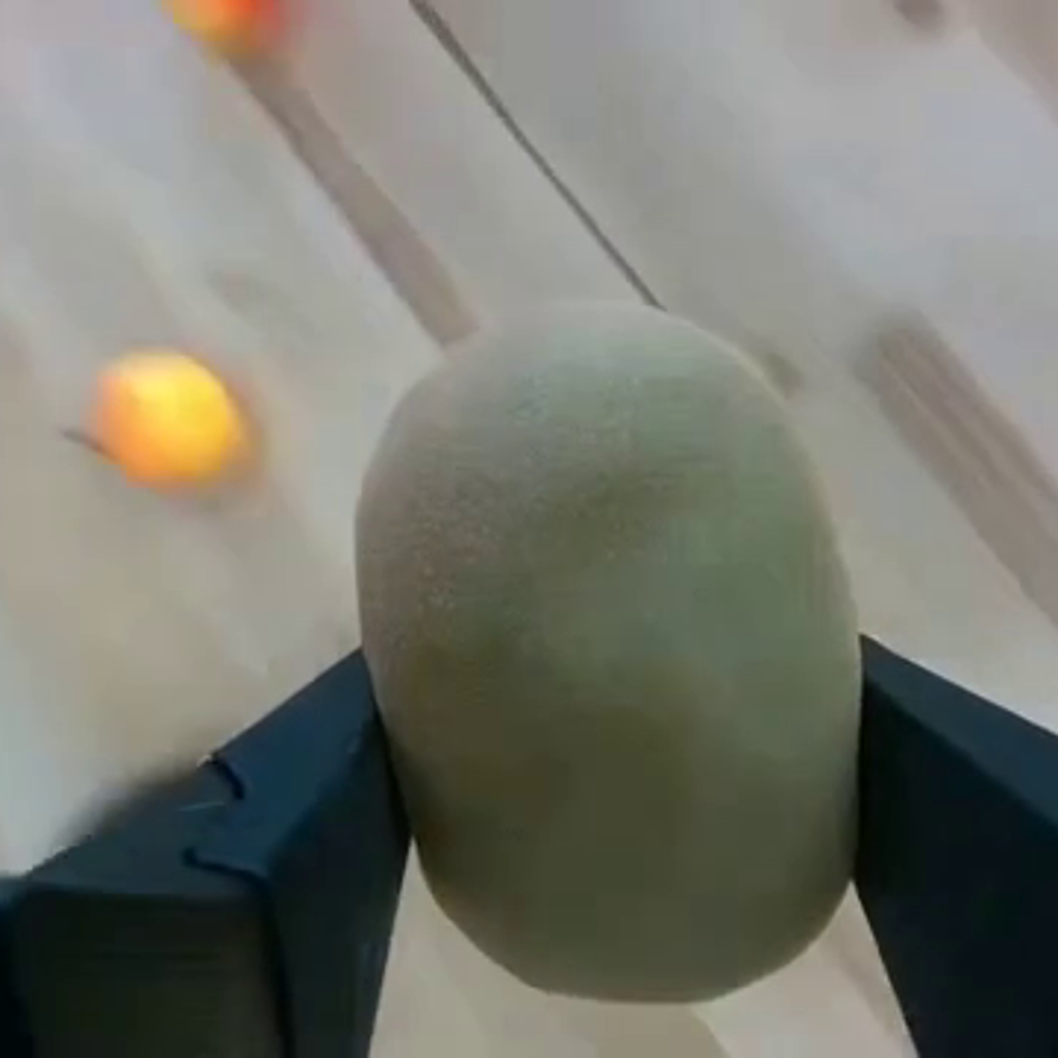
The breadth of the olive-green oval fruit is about 4.2 cm.
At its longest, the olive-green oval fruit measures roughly 6.3 cm.
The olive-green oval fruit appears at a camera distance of 7.6 cm.
